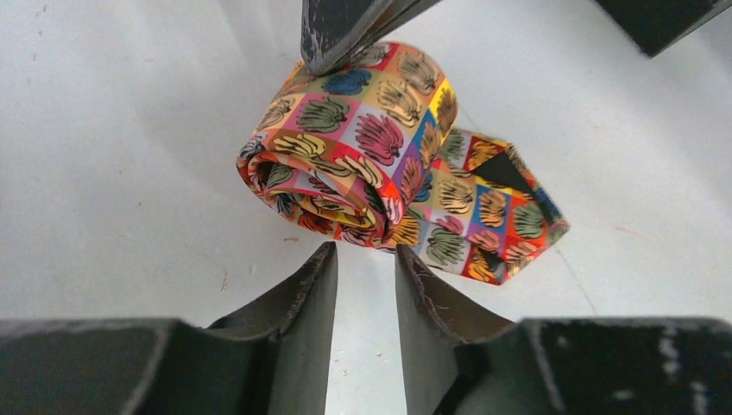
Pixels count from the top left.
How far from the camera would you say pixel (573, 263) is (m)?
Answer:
Approximately 0.194 m.
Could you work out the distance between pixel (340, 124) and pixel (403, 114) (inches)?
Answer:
Close to 1.0 in.
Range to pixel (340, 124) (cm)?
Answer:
Roughly 12.9 cm.
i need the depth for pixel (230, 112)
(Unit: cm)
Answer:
Approximately 19.7 cm.
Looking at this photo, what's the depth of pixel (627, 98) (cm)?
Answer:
Approximately 22.9 cm.
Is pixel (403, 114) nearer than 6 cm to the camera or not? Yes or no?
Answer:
no
